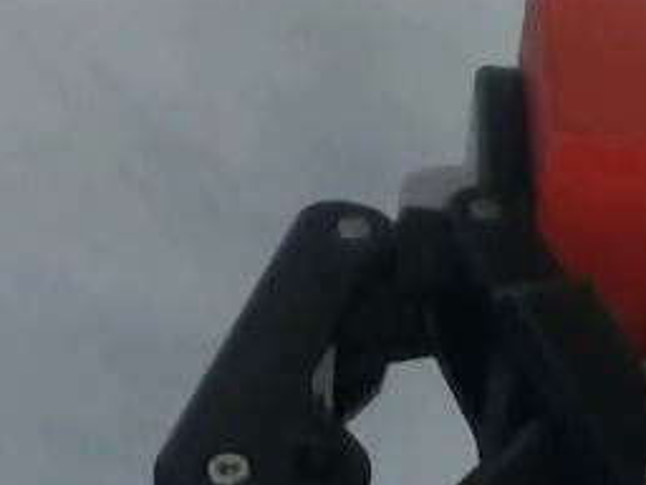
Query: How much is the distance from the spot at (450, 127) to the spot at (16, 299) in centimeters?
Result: 16.0 centimetres.
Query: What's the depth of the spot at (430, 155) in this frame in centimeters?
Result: 47.1 centimetres.
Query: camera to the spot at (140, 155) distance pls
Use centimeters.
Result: 48.2 centimetres.
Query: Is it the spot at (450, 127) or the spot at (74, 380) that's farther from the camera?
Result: The spot at (74, 380).
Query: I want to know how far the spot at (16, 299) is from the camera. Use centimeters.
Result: 52.2 centimetres.
